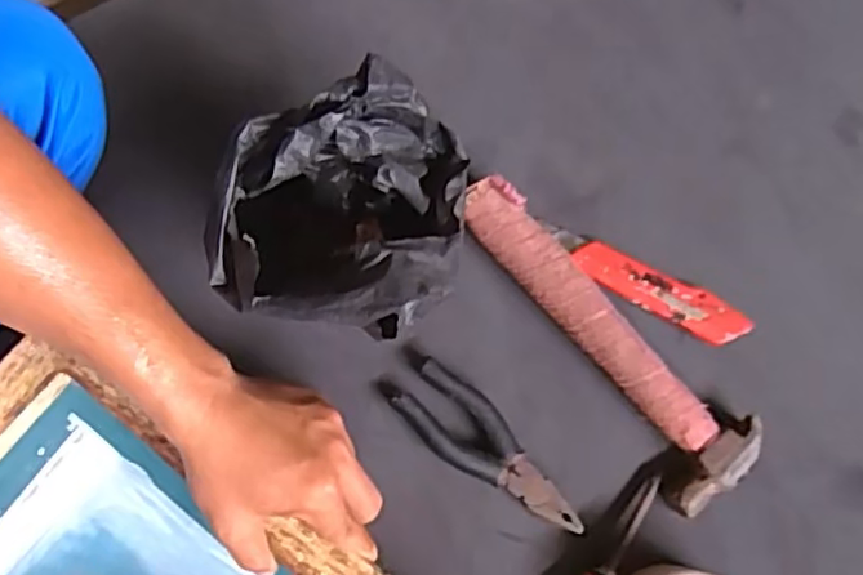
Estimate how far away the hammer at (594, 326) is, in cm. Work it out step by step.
Opposite edges: (499, 176), (729, 490)
Actual size across the view ≈ 27.7 cm
Apparent size = √((729 − 499)² + (490 − 176)²) = 389 px
Focal length ≈ 790 px
Depth = focal length × actual size / apparent size = 790 × 27.7 / 389 = 56.3 cm
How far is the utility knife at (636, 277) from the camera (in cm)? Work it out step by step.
Opposite edges: (543, 224), (751, 331)
Actual size across the view ≈ 17.1 cm
Apparent size = √((751 − 543)² + (331 − 224)²) = 234 px
Depth = focal length × actual size / apparent size = 790 × 17.1 / 234 = 57.7 cm
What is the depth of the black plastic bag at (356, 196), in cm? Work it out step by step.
Opposite edges: (378, 55), (378, 340)
Actual size across the view ≈ 18.0 cm
Apparent size = 340 − 55 = 285 px
Depth = focal length × actual size / apparent size = 790 × 18.0 / 285 = 49.9 cm
